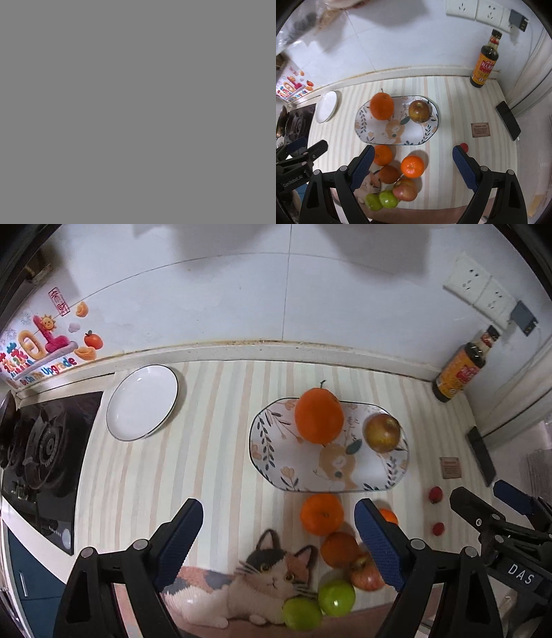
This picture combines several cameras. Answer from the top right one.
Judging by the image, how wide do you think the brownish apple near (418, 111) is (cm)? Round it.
Somewhere near 6 cm.
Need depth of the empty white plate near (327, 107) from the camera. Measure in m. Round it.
Around 0.41 m.
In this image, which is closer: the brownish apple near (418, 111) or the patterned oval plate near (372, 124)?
The brownish apple is the nearer one.
